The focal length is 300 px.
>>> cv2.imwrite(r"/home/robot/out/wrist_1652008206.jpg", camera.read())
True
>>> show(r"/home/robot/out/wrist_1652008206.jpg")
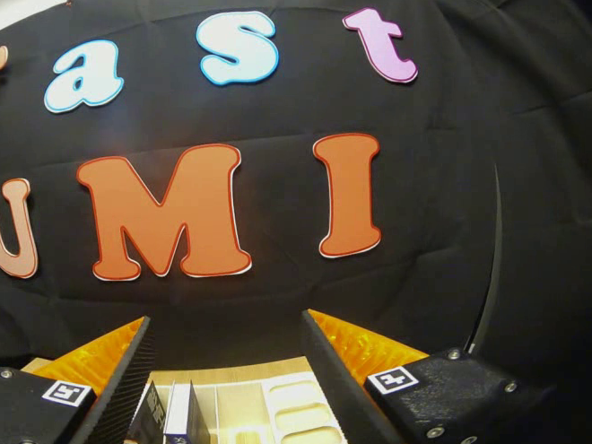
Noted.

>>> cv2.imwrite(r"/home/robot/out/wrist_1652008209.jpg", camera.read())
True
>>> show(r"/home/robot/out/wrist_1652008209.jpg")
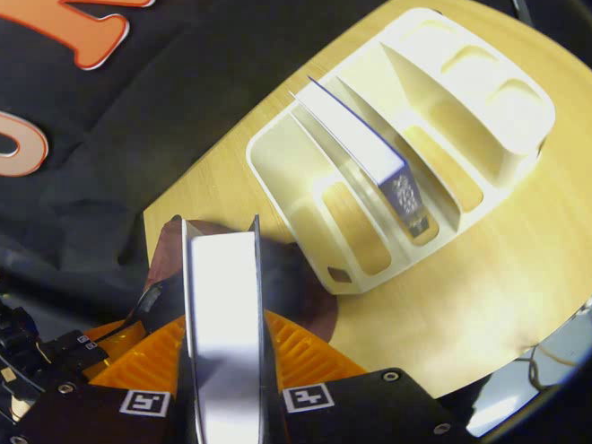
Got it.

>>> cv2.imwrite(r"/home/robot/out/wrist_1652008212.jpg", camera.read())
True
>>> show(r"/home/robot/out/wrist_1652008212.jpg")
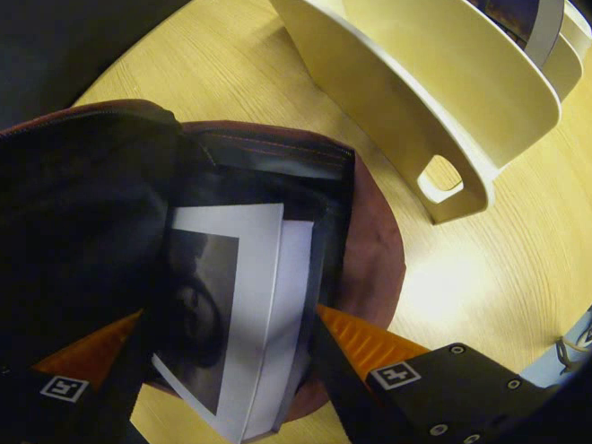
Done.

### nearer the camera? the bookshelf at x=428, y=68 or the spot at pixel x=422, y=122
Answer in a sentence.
The spot at pixel x=422, y=122 is nearer.

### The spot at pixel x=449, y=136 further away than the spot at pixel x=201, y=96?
nope

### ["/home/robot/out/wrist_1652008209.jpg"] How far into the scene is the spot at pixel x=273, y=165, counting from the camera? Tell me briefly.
Roughly 39.0 centimetres from the viewpoint.

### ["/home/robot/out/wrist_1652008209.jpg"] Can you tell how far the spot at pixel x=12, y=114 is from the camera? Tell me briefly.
Roughly 27.3 centimetres from the viewpoint.

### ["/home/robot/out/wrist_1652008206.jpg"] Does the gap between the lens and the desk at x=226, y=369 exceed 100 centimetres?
nope

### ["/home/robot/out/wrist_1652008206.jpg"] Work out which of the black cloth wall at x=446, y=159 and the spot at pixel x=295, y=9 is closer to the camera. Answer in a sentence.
That would be the spot at pixel x=295, y=9.

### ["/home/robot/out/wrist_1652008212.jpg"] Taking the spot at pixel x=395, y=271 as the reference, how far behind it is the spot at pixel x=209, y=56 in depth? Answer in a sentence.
It's 9.5 centimetres deeper.

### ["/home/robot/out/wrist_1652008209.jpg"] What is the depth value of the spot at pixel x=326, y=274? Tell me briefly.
Roughly 32.7 centimetres from the viewpoint.

